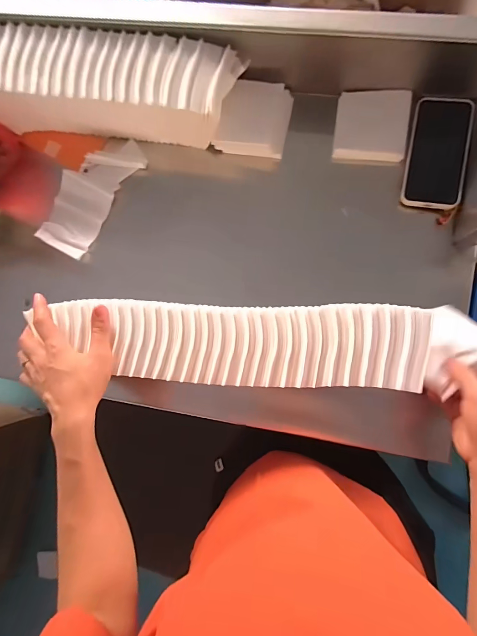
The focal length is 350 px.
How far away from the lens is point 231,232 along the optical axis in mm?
578

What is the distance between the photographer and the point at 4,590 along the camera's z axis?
1.524 metres

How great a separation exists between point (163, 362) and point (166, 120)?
13.09 inches

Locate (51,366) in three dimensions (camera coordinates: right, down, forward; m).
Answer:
(-0.217, 0.057, 0.405)

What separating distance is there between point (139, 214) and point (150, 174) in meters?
0.063

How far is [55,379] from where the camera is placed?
0.397 meters

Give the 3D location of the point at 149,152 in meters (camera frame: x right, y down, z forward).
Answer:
(-0.140, -0.259, 0.554)

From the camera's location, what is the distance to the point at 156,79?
463 millimetres

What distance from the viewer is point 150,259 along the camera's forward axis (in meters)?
0.585

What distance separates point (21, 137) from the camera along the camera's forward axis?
576 millimetres

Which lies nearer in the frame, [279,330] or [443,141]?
[279,330]

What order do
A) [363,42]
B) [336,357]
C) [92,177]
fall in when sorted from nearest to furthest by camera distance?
1. [336,357]
2. [363,42]
3. [92,177]

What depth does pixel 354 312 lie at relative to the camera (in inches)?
15.76

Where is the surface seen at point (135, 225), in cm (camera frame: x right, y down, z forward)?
(-16.7, -14.9, 56.8)

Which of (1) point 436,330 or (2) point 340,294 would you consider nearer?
(1) point 436,330

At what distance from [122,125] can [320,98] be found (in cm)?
29.5

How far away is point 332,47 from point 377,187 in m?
0.200

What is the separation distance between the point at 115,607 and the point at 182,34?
26.77 inches

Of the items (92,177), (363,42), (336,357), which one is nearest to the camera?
(336,357)

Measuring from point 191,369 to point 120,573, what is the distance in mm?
232

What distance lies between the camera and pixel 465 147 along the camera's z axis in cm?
47.7

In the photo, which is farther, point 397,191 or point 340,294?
point 340,294

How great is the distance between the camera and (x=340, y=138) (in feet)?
1.689
